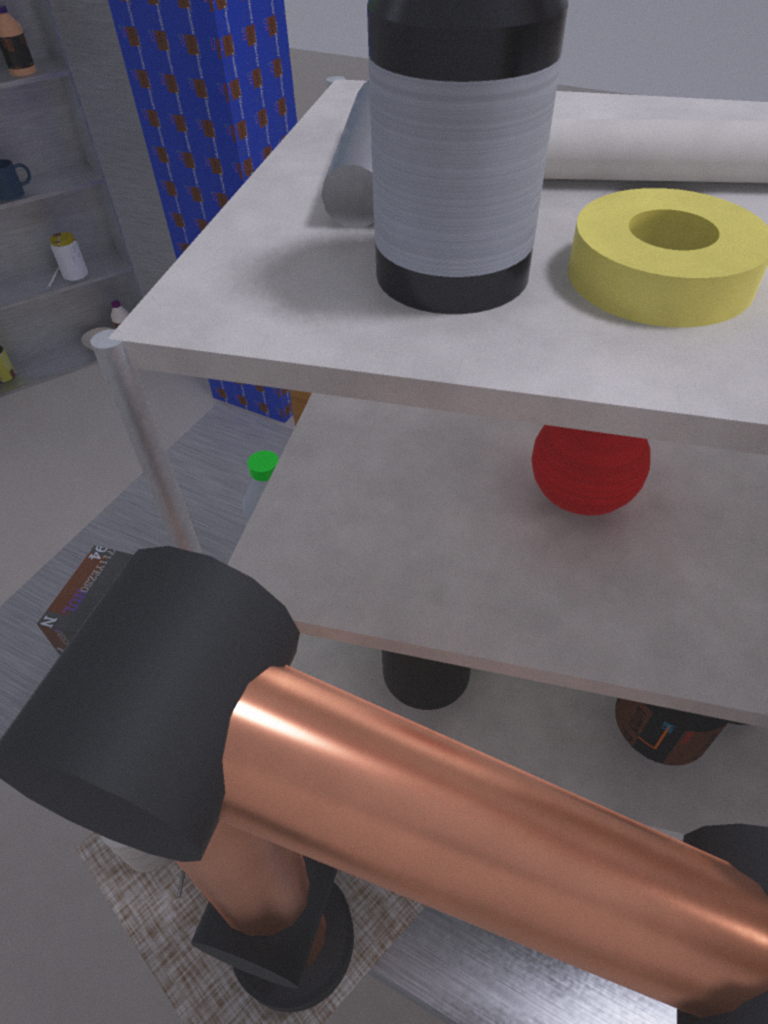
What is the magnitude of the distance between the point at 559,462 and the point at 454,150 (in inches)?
7.78

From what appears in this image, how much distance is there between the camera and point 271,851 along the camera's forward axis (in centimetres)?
33.1

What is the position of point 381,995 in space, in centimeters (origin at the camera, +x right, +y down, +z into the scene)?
(-0.4, 83.3, 118.1)

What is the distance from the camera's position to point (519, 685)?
51.7cm

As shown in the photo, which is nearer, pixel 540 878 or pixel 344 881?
pixel 540 878

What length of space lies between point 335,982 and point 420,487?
39.3 cm

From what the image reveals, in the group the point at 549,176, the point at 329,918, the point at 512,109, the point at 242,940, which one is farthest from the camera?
the point at 329,918

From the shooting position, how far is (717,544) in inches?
15.35

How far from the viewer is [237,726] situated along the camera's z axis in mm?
221

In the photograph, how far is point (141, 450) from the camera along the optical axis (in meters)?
0.28

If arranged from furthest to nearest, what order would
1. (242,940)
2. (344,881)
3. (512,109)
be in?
(344,881) > (242,940) > (512,109)

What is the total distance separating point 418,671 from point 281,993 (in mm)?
275

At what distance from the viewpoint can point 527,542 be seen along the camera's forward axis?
0.39 metres

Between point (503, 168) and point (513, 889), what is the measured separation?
23.6 centimetres

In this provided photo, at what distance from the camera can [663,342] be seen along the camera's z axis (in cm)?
23.7

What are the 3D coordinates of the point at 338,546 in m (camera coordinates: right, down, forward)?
(-0.026, 0.020, 0.395)

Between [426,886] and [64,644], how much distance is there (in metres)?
0.48

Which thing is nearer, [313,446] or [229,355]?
[229,355]

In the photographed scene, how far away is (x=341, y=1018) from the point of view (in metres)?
1.16

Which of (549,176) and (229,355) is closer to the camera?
(229,355)

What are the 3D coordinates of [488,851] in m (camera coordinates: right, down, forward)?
(0.035, 0.114, 0.231)

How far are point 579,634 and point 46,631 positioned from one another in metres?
0.47

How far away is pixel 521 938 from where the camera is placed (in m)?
0.24
